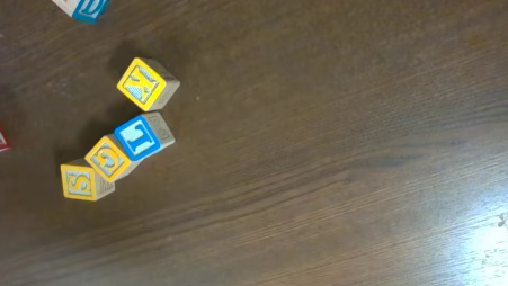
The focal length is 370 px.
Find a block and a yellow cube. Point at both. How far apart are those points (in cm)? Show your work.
Block: at (87, 186), depth ≈ 31.7 cm
Yellow cube: at (107, 158), depth ≈ 30.7 cm
Offset across the image ≈ 3.3 cm
Depth offset = 31.7 - 30.7 = 1.0 cm
Straight-line distance = √(offset across the image² + depth offset²) = √(3.3² + 1.0²) = 3.4 cm
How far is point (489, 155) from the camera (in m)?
0.313
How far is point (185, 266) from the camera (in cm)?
36.8
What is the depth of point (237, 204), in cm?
34.4
